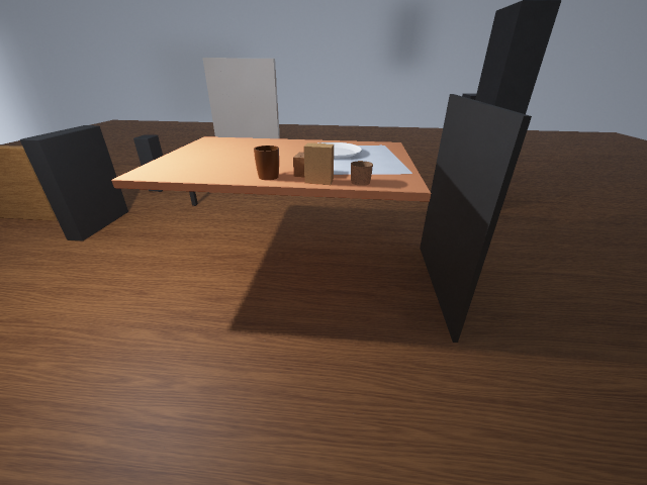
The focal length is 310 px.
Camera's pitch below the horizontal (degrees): 30
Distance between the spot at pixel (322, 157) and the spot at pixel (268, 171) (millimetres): 187
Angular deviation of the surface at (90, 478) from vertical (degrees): 90
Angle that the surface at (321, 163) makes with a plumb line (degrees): 0
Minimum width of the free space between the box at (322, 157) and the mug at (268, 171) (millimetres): 94
